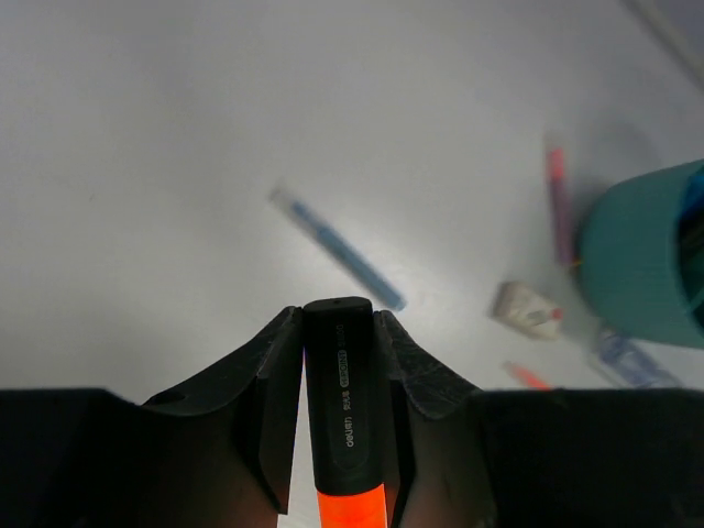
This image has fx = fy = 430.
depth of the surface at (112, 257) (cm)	24.7
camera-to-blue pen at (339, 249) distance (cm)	29.5
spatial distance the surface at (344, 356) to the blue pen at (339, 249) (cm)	16.8
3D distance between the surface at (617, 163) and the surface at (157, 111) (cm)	39.9
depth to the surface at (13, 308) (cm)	22.8
